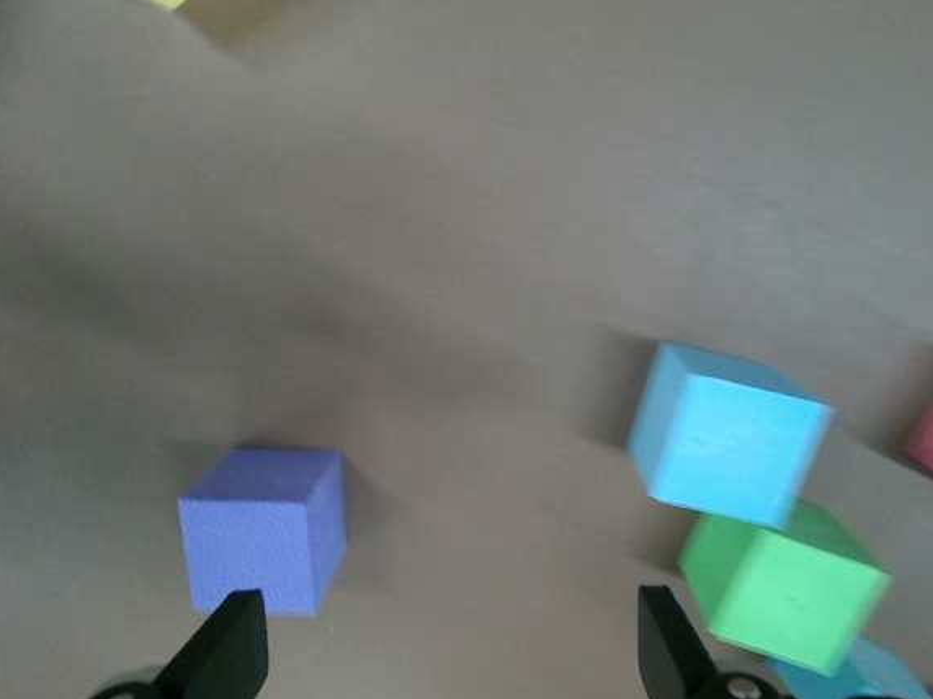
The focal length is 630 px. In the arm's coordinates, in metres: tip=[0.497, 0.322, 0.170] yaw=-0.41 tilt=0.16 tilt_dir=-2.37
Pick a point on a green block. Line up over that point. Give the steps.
Green block: pixel (783, 588)
Where the gripper would land: (490, 396)
Offset right in the image ≈ 0.141 m
Offset up in the image ≈ -0.077 m
Image right, in the arm's axes = (cos(yaw), sin(yaw)) = (cos(-0.41), sin(-0.41)) = (0.917, -0.399)
Image up, in the arm's axes = (-sin(yaw), cos(yaw)) = (0.399, 0.917)
Move = offset right × image right + offset up × image up = 0.141 × (0.917, -0.399) + (-0.077) × (0.399, 0.917) = (0.099, -0.127) m
Target = tip + move = (0.497, 0.322) + (0.099, -0.127) = (0.596, 0.195) m
Distance to move = √(0.099² + (-0.127)²) = 0.161 m
Lined up before moving (within 0.02 m)? 0.161 ≥ 0.02, so no
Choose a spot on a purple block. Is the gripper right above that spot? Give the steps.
Purple block: pixel (263, 528)
Where the gripper would land: (490, 396)
Offset right in the image ≈ -0.101 m
Offset up in the image ≈ -0.045 m
Image right, in the arm's axes = (cos(yaw), sin(yaw)) = (cos(-0.41), sin(-0.41)) = (0.917, -0.399)
Image up, in the arm's axes = (-sin(yaw), cos(yaw)) = (0.399, 0.917)
Move = offset right × image right + offset up × image up = -0.101 × (0.917, -0.399) + (-0.045) × (0.399, 0.917) = (-0.111, -0.001) m
Target = tip + move = (0.497, 0.322) + (-0.111, -0.001) = (0.386, 0.321) m
Distance to move = √((-0.111)² + (-0.001)²) = 0.111 m
Lined up (within 0.02 m)? 0.111 ≥ 0.02, so no
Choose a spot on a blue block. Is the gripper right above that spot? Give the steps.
Blue block: pixel (731, 431)
Where the gripper would land: (490, 396)
Offset right in the image ≈ 0.108 m
Offset up in the image ≈ 0.003 m
Image right, in the arm's axes = (cos(yaw), sin(yaw)) = (cos(-0.41), sin(-0.41)) = (0.917, -0.399)
Image up, in the arm's axes = (-sin(yaw), cos(yaw)) = (0.399, 0.917)
Move = offset right × image right + offset up × image up = 0.108 × (0.917, -0.399) + 0.003 × (0.399, 0.917) = (0.100, -0.040) m
Target = tip + move = (0.497, 0.322) + (0.100, -0.040) = (0.597, 0.282) m
Distance to move = √(0.100² + (-0.040)²) = 0.108 m
Lined up (within 0.02 m)? 0.108 ≥ 0.02, so no
